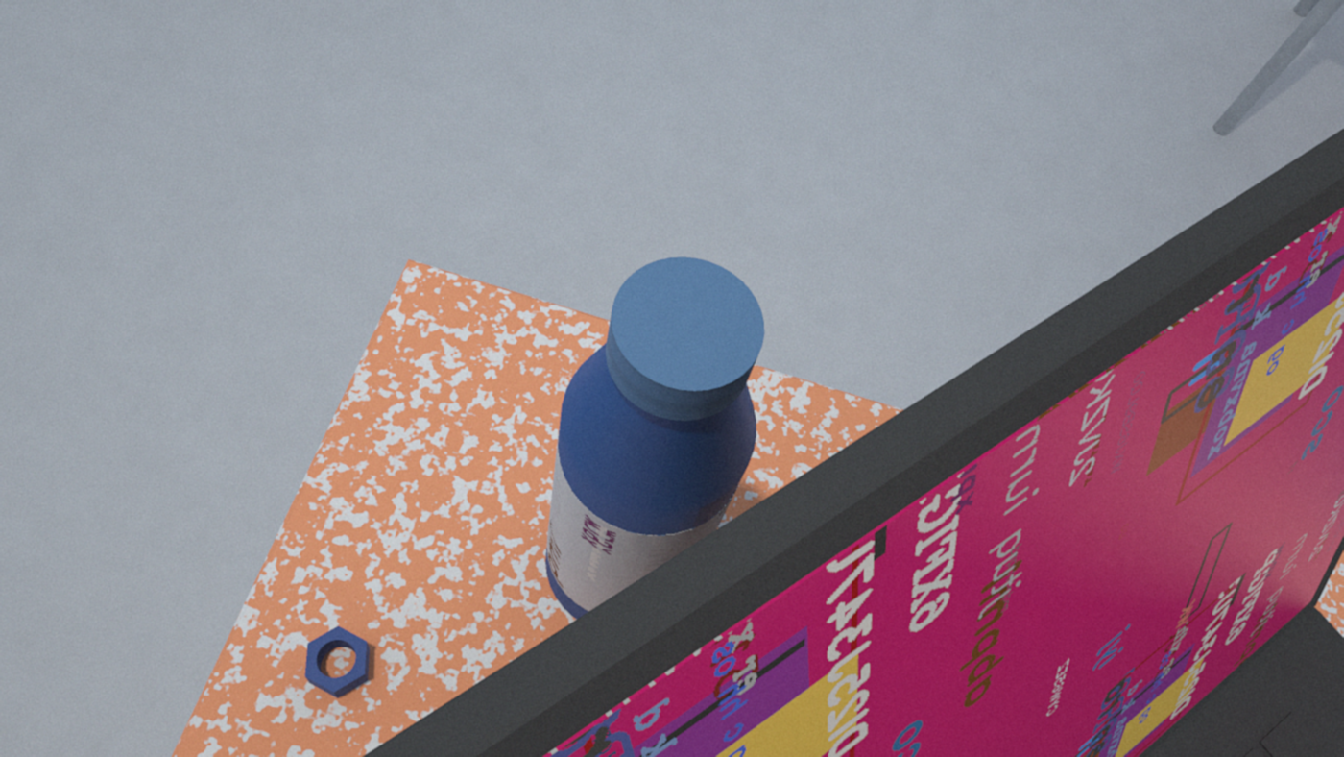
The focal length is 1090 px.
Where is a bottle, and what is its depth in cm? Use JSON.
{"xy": [653, 429], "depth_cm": 22.2}
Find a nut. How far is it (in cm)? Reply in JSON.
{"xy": [324, 647], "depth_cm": 30.8}
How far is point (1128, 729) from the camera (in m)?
0.29
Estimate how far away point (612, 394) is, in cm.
22.4
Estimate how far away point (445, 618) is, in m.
0.32
